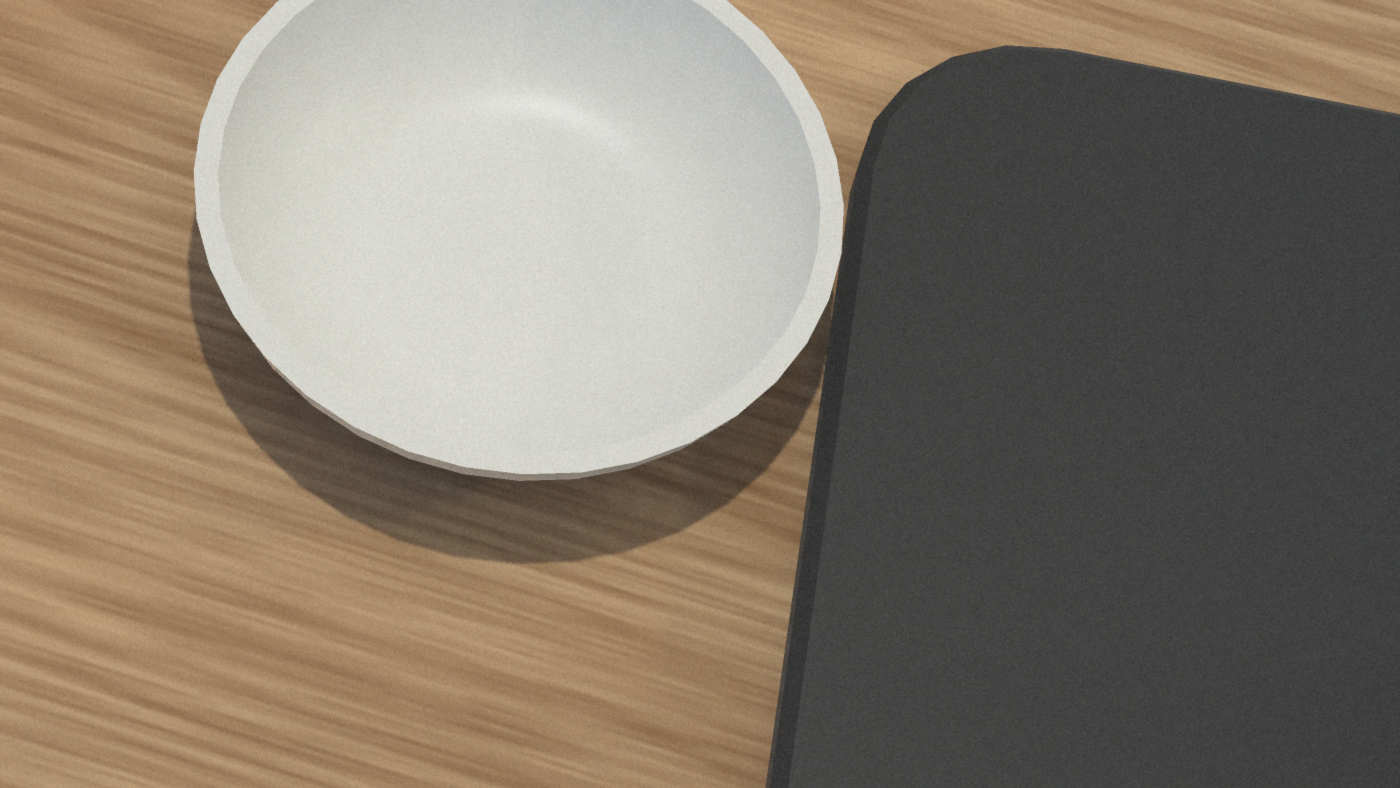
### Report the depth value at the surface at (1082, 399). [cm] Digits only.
53.7

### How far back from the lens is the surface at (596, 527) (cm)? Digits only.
53.0

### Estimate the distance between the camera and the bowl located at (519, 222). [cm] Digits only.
54.6

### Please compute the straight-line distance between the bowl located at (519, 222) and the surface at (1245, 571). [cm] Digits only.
10.4

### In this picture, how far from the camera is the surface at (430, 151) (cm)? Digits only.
55.0

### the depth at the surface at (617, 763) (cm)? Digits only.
51.4

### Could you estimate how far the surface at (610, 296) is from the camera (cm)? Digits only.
54.2

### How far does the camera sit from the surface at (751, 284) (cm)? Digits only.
54.0

